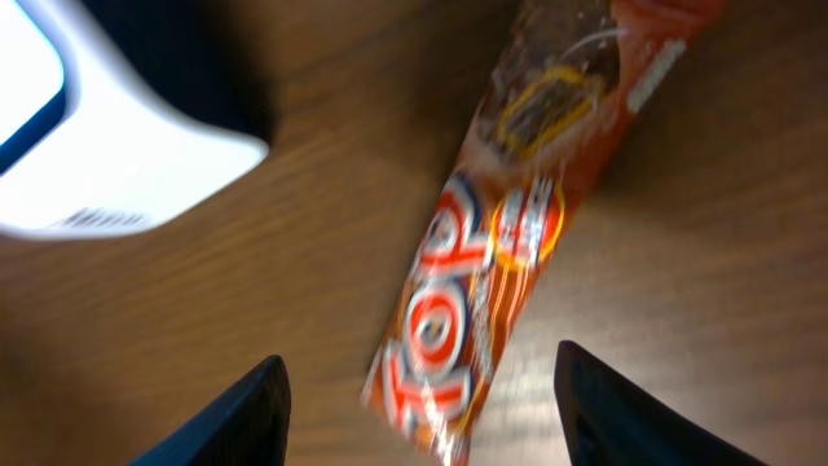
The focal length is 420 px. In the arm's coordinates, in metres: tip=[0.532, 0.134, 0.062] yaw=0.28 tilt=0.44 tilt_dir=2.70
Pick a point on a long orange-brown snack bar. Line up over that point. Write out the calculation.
Long orange-brown snack bar: pixel (593, 51)
Spot straight below the gripper: (455, 321)
Offset right in the image ≈ 0.037 m
Offset up in the image ≈ 0.079 m
Image right, in the arm's axes = (cos(yaw), sin(yaw)) = (cos(0.28), sin(0.28)) = (0.961, 0.276)
Image up, in the arm's axes = (-sin(yaw), cos(yaw)) = (-0.276, 0.961)
Move = offset right * image right + offset up * image up = 0.037 * (0.961, 0.276) + 0.079 * (-0.276, 0.961) = (0.014, 0.086) m
Goal = tip + move = (0.532, 0.134) + (0.014, 0.086) = (0.546, 0.220) m
Distance to move = sqrt(0.014^2 + 0.086^2) = 0.087 m
Already lined up (within 0.02 m)? 0.087 >= 0.02, so no
